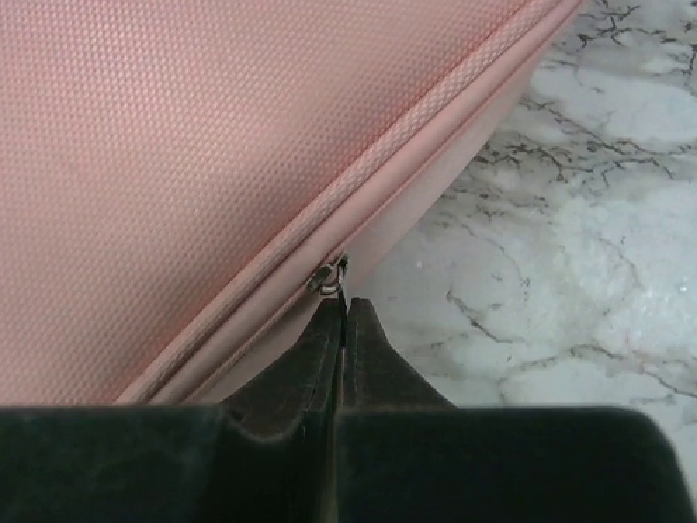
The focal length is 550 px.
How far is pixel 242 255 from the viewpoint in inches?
4.90

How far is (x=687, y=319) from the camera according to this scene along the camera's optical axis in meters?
0.197

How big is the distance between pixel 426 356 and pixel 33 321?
135 millimetres

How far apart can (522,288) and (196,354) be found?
0.425 feet

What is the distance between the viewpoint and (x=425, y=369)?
0.213m

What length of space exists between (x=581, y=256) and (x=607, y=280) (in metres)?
0.013

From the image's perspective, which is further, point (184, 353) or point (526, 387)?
point (526, 387)

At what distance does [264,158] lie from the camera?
12.2 centimetres

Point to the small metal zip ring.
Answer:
(328,274)

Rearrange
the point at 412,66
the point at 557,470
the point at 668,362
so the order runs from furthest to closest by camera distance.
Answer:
the point at 668,362 → the point at 412,66 → the point at 557,470

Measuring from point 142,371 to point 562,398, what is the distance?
15.0 cm

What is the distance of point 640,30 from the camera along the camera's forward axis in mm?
205

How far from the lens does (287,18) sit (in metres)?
0.124

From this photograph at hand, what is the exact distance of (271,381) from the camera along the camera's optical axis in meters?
0.092

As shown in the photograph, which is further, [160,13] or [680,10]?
[680,10]

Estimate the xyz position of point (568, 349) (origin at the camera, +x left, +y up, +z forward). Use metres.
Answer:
(-0.082, -0.033, 0.204)

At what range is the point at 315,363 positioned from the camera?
0.099 m

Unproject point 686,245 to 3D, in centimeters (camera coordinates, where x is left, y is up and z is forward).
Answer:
(-12.5, 0.6, 19.8)
